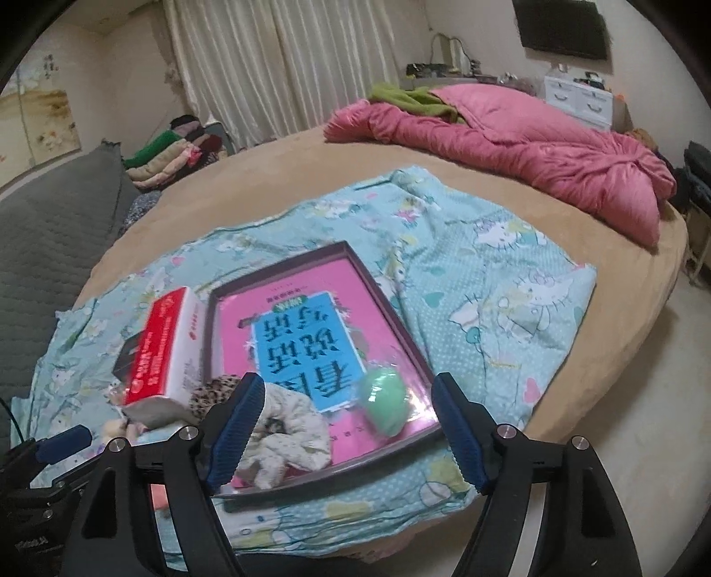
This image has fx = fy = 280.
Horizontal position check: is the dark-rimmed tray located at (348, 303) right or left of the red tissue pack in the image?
Right

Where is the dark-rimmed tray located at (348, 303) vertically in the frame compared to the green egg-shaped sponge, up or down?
Up

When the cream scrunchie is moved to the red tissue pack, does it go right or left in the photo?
Left

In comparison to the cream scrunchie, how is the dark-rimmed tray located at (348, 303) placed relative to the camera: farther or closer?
Farther

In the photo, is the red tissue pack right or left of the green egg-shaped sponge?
Left

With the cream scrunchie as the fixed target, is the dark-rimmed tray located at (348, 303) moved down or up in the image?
Down

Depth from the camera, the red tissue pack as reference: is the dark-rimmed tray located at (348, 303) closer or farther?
Farther

